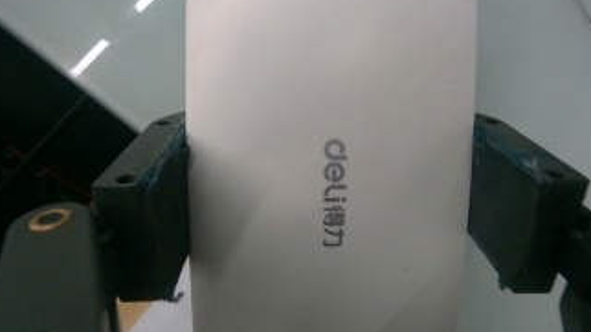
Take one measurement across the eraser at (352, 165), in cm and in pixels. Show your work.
True size ≈ 6.0 cm
Opposite edges: (191, 165), (468, 165)
Apparent size = 468 − 191 = 277 px
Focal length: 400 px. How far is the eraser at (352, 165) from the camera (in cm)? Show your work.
Distance = focal length × true size / apparent size = 400 × 6.0 / 277 = 8.7 cm
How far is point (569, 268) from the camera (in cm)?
6.6
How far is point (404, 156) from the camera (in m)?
0.087
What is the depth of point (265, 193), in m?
0.086
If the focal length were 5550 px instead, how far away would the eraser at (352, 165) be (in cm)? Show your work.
Distance = focal length × true size / apparent size = 5550 × 6.0 / 277 = 120.2 cm
